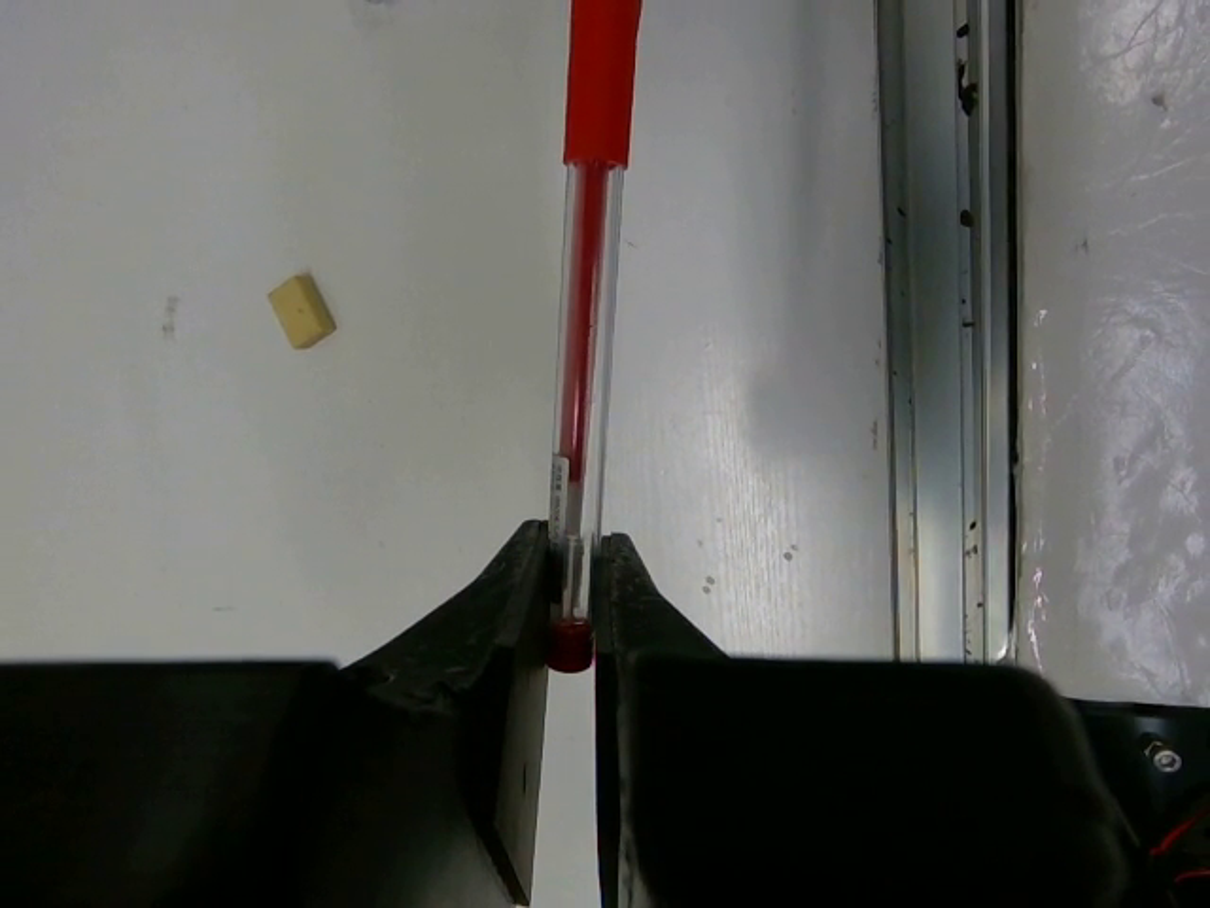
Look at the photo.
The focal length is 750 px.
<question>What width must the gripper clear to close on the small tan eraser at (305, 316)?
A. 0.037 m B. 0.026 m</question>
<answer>B.</answer>
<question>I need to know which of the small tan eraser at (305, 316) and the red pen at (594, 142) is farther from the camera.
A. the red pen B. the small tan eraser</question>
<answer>B.</answer>
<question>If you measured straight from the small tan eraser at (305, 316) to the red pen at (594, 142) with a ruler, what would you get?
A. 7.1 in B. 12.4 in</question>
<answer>B.</answer>
